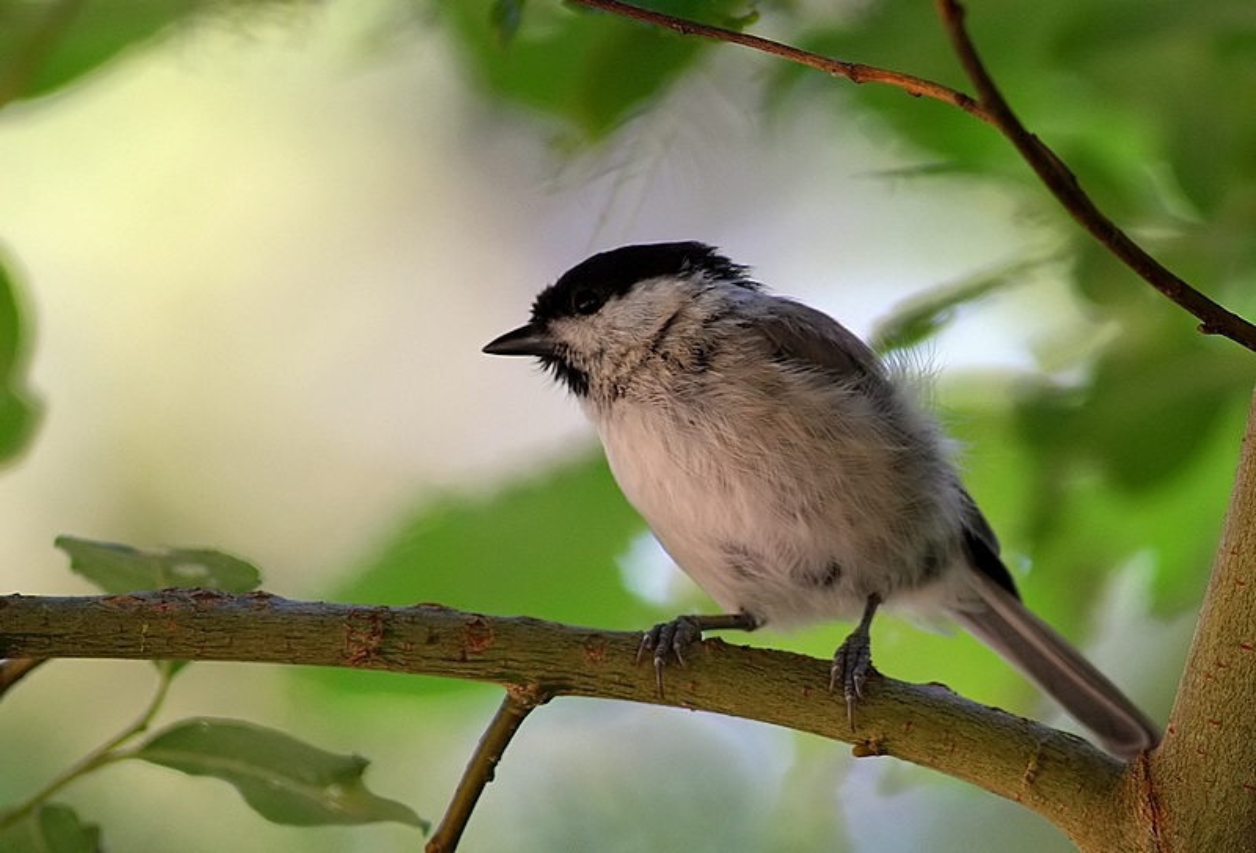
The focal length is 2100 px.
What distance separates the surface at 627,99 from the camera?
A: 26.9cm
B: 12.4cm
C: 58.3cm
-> A
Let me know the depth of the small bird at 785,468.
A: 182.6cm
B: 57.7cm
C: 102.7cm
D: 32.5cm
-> D
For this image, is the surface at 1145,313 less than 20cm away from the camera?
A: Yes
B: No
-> B
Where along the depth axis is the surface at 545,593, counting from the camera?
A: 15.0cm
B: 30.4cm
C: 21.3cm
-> B
